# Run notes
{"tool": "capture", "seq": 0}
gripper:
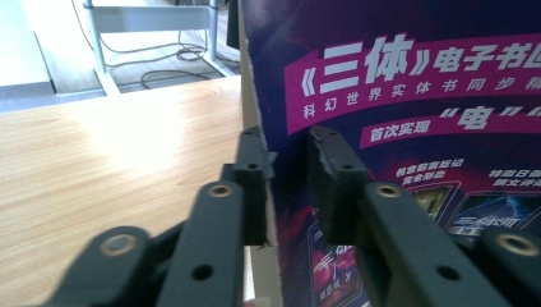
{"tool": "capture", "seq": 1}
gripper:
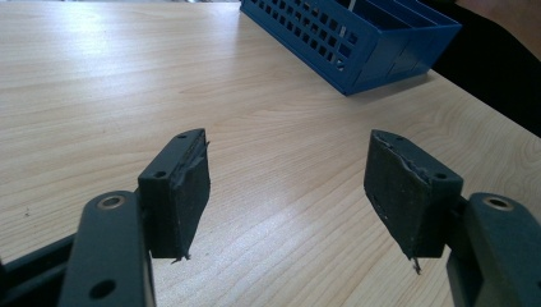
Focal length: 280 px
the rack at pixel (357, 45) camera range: 0.332 meters.
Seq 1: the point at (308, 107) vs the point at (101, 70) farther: The point at (308, 107).
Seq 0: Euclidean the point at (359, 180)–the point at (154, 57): 2.161 meters.
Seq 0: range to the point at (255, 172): 0.082 meters.
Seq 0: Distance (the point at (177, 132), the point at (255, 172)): 0.302 meters.
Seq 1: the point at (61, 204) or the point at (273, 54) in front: The point at (61, 204).
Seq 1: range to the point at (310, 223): 0.215 meters.
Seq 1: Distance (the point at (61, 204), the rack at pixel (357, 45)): 0.328 meters.
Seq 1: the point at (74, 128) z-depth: 0.218 meters.
